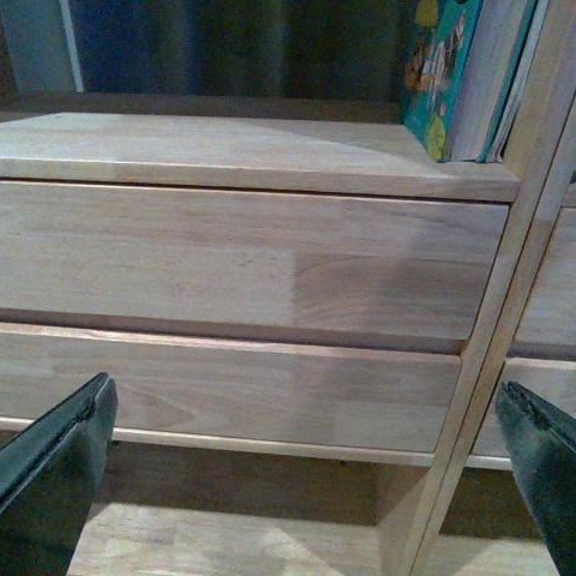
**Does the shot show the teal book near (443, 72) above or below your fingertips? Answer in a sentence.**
In the shot, the teal book near (443, 72) is above the fingertips.

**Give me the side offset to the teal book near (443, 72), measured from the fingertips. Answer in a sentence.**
The TCP must translate sideways to align with the teal book near (443, 72), by 14 cm to the right.

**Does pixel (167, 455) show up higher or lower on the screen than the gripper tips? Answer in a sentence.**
In the picture, pixel (167, 455) appears lower than the gripper tips.

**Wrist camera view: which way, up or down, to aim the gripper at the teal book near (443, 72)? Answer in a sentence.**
Aiming the end effector at the teal book near (443, 72) requires, in the camera image, a move up.

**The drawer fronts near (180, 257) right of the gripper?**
no

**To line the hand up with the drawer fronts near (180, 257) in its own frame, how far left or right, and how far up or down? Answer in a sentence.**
The alignment correction needed for the drawer fronts near (180, 257) in the gripper's own frame is 8 cm to the left and 11 cm down.

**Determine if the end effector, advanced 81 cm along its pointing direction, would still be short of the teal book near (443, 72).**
no

